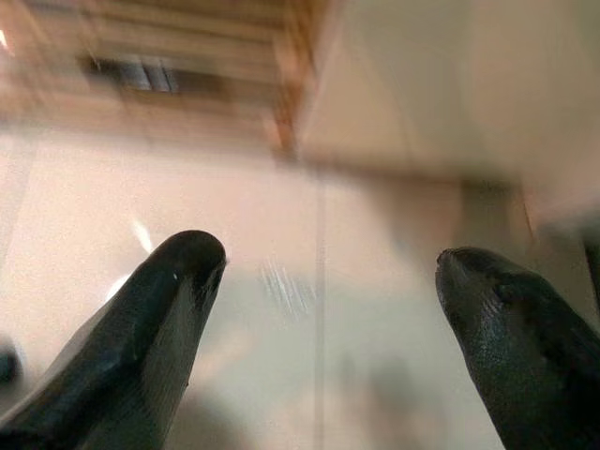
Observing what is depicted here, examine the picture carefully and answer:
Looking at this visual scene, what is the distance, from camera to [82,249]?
2.164 feet

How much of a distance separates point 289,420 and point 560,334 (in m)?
0.639

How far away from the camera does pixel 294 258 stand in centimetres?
72.0

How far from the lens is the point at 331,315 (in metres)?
0.694

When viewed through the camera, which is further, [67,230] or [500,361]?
[67,230]

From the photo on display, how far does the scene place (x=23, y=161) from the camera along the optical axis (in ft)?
2.337

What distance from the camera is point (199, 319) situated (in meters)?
0.086

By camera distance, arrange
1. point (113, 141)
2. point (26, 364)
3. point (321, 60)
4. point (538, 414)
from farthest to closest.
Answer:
point (113, 141), point (26, 364), point (321, 60), point (538, 414)

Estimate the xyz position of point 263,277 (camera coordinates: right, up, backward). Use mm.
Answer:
(-64, -104, -691)

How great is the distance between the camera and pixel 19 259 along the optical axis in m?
0.637

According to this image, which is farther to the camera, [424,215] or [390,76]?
[424,215]

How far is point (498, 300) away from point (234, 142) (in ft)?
2.523

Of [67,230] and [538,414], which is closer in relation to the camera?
[538,414]

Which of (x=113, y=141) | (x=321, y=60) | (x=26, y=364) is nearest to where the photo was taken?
(x=321, y=60)

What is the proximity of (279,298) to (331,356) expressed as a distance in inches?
5.38

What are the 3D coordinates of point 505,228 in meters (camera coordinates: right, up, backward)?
(0.464, -0.018, -0.843)

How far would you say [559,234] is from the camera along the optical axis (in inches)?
33.86

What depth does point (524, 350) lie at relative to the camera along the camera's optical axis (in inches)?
2.59

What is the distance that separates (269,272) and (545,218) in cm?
64.1

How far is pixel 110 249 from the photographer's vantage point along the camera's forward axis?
66.7cm

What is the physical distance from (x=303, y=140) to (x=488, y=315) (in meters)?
0.546

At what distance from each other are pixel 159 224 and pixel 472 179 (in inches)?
24.32

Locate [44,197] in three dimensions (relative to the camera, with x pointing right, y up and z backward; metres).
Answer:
(-0.466, 0.042, -0.692)
